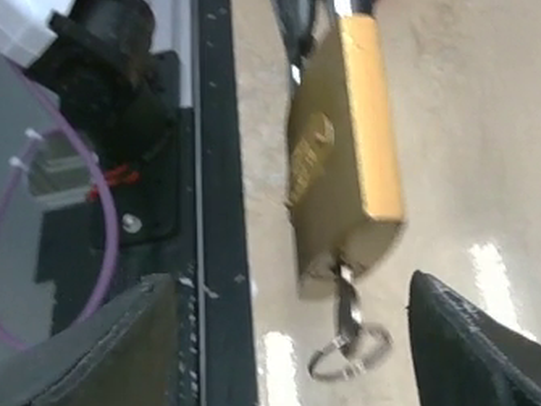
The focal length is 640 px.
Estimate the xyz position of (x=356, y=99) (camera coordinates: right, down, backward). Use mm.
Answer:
(18, -21, -132)

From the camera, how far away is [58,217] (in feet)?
1.70

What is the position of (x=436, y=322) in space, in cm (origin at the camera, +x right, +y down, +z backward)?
(3.1, 2.2, -11.6)

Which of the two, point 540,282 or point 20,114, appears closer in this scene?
point 540,282

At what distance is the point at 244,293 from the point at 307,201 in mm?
301

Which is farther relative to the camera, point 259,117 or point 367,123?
point 259,117

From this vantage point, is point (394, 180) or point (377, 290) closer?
point (394, 180)

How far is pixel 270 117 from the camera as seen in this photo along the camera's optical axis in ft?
1.74

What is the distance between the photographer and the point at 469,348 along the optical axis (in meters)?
0.10

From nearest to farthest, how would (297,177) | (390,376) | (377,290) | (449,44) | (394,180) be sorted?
1. (394,180)
2. (297,177)
3. (390,376)
4. (377,290)
5. (449,44)

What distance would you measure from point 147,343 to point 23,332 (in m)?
0.39

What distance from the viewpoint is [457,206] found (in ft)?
1.45

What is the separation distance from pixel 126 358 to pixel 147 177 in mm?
418

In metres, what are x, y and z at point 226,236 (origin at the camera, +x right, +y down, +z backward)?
(-0.032, 0.025, -0.478)

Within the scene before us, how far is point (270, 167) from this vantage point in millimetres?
502

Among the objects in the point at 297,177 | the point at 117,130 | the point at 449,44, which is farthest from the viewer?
the point at 449,44

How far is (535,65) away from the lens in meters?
0.49

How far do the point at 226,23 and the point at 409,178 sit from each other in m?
0.25

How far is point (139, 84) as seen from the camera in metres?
0.47

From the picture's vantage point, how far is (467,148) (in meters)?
0.47

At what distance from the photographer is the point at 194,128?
1.796 feet

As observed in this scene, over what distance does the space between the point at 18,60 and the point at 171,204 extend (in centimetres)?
14.8

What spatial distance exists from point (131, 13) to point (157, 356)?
1.177 ft
